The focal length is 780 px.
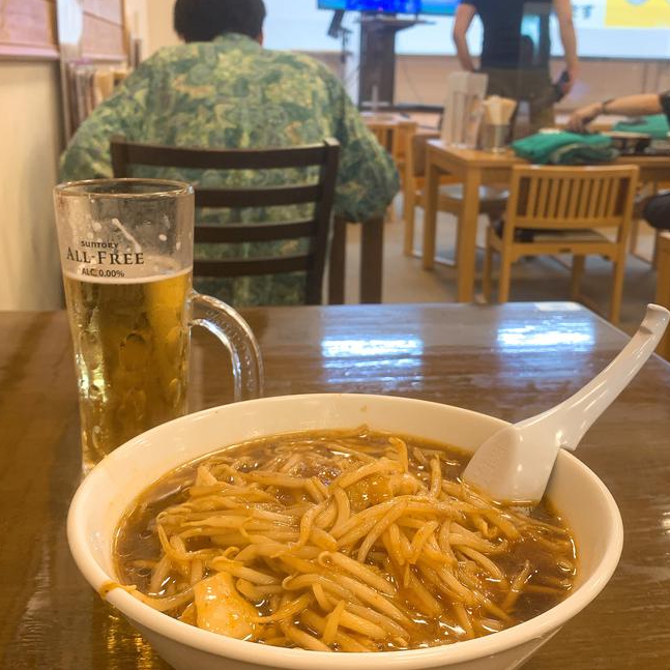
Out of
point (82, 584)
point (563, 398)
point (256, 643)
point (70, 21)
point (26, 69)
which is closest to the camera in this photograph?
point (256, 643)

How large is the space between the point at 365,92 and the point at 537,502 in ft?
21.5

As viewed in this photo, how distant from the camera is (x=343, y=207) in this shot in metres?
2.14

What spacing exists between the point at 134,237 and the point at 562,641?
43 cm

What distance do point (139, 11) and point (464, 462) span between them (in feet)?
15.5

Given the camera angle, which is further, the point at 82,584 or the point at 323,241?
the point at 323,241

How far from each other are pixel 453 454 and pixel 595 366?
45cm

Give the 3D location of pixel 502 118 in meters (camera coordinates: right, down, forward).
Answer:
(0.78, -1.01, 3.61)

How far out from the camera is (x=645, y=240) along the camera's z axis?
18.5ft

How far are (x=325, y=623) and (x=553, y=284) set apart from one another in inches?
164

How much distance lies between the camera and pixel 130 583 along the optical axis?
414 mm

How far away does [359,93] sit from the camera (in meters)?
6.81

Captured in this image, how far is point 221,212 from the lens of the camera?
6.18ft

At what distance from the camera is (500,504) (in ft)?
1.62

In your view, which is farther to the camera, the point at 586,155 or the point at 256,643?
the point at 586,155

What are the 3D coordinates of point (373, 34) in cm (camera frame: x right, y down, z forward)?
(32, -252, 647)

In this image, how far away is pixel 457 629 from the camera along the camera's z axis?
0.39 meters

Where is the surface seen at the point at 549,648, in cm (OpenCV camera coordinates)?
(13, 19, 47)

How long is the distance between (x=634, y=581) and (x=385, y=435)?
20cm

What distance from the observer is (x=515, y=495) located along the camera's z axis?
495 mm

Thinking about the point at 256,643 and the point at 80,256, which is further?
the point at 80,256

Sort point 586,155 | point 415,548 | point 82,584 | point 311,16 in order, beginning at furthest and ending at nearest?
point 311,16
point 586,155
point 82,584
point 415,548

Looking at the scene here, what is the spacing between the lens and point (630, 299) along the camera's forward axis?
408cm
